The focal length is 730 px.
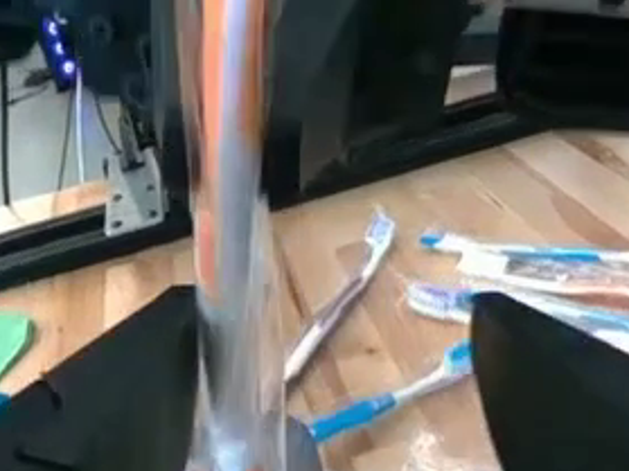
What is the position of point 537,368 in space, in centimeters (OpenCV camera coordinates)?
(2.6, 1.5, 8.7)

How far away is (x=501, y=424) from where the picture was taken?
0.10 m

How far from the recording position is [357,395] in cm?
41.4

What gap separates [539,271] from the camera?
46.9 centimetres

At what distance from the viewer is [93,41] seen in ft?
0.47

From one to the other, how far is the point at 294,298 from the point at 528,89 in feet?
1.14

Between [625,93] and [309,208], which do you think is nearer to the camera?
[625,93]

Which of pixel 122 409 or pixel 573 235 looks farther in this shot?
pixel 573 235

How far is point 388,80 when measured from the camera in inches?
5.75

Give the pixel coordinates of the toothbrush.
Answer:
(228,118)

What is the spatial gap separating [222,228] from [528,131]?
23.36 inches

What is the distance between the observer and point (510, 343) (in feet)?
0.31

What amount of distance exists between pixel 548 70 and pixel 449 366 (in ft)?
0.85

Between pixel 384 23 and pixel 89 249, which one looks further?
pixel 89 249

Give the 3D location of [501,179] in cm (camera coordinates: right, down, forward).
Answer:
(14.7, -4.5, 58.7)

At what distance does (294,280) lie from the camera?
52.4 centimetres

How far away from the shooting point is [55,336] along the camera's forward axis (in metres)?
0.52
